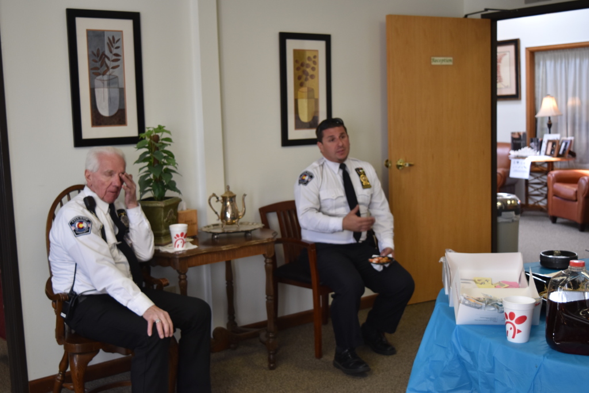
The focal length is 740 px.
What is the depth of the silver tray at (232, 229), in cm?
408.8
